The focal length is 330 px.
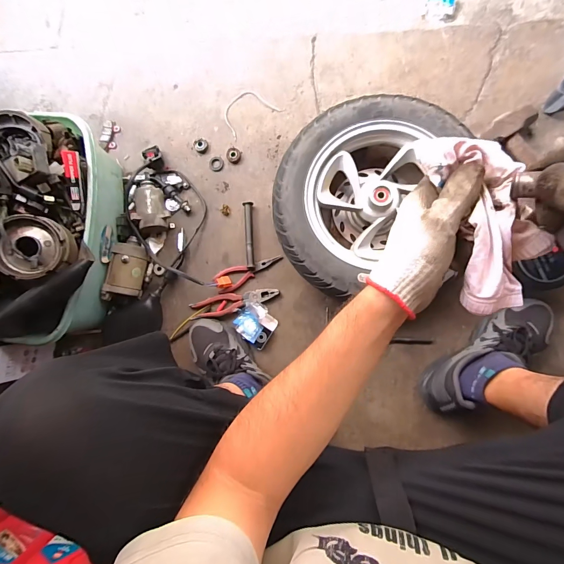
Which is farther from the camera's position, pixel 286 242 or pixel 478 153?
pixel 286 242

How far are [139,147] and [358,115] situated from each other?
0.510 m

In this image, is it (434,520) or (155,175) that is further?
(155,175)

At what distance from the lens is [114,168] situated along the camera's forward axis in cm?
72.1

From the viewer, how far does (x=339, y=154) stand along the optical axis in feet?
2.051

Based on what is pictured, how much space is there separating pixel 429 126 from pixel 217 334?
56.2 cm

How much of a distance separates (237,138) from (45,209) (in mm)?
408

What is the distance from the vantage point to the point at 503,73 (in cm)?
70.6

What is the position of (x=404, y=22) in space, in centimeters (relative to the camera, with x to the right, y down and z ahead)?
(27.9, -58.8, 74.8)

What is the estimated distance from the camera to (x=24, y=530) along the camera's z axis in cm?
65.9

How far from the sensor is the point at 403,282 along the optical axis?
10.82 inches

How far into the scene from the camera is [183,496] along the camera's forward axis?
11.84 inches

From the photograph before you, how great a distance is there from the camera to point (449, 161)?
0.906 ft

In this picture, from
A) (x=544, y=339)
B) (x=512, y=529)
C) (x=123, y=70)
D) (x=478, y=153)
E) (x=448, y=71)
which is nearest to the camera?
(x=478, y=153)

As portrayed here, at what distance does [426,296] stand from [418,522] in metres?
0.228

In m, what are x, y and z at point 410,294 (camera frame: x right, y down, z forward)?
(0.108, 0.011, 0.276)

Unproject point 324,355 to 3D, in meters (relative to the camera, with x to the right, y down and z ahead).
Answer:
(0.038, 0.066, 0.295)

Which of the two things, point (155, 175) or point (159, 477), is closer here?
point (159, 477)

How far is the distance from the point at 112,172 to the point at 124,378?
0.555 m

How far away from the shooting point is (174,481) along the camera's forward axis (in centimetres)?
30.1

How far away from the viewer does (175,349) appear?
709mm

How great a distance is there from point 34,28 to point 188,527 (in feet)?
3.841

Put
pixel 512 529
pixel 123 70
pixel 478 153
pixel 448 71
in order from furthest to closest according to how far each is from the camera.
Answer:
pixel 123 70 > pixel 448 71 > pixel 512 529 > pixel 478 153
